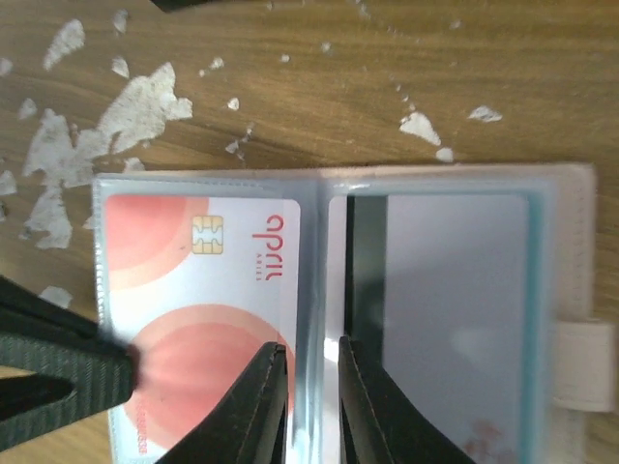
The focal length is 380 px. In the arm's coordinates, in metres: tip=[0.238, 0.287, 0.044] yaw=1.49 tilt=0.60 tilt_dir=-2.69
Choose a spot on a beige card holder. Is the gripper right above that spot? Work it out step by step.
Beige card holder: pixel (585, 348)
Where the gripper would land: (335, 344)
Gap right in the image ≈ 0.068 m
Gap up in the image ≈ 0.002 m
Image right, in the arm's axes = (cos(yaw), sin(yaw)) = (cos(1.49), sin(1.49)) = (0.081, 0.997)
Image up, in the arm's axes = (-sin(yaw), cos(yaw)) = (-0.997, 0.081)
Move = gap right · image right + gap up · image up = 0.068 · (0.081, 0.997) + 0.002 · (-0.997, 0.081) = (0.004, 0.068) m
Goal = tip + move = (0.238, 0.287) + (0.004, 0.068) = (0.242, 0.355) m
Distance to move = √(0.004² + 0.068²) = 0.068 m
Lined up (within 0.02 m)? 0.068 ≥ 0.02, so no
